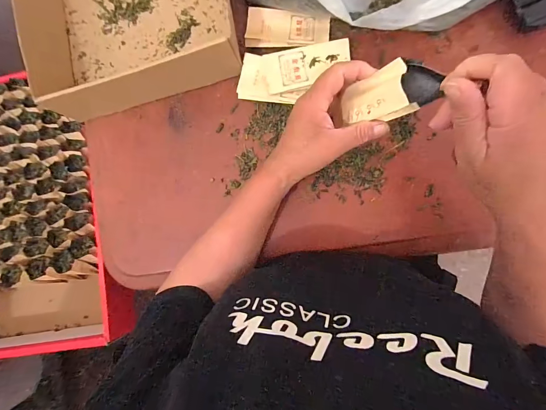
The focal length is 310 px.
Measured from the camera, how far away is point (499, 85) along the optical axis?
8.10 inches

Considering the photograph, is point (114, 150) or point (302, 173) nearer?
point (302, 173)

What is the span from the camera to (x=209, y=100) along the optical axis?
42.2 centimetres

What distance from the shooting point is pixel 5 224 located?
1.684 feet

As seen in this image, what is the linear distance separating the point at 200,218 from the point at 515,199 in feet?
1.10

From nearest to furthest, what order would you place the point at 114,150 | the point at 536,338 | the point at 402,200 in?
the point at 536,338
the point at 402,200
the point at 114,150

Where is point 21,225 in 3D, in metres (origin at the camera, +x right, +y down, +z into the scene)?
(-0.438, 0.035, 0.507)

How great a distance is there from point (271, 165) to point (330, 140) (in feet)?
0.22

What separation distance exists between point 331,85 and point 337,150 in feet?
0.21

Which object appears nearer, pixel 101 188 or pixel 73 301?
pixel 101 188

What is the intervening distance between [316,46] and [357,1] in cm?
6.9

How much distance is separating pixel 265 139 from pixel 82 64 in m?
0.31

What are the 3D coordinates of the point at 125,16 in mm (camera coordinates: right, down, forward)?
(-218, -278, 440)

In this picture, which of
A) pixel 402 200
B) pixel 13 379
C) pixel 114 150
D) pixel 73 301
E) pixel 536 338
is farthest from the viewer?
pixel 13 379

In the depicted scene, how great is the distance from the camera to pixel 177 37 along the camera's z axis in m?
0.43

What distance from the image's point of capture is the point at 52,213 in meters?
0.51

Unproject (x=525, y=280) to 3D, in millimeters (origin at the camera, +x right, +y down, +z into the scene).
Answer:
(213, 64, 276)

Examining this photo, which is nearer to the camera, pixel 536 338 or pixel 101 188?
pixel 536 338

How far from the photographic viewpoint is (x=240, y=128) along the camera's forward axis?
41.6 cm

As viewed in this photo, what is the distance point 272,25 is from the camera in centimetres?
40.8

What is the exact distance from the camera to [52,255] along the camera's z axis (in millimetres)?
510

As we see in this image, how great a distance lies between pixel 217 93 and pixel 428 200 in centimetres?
30.6

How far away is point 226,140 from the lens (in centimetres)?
41.8
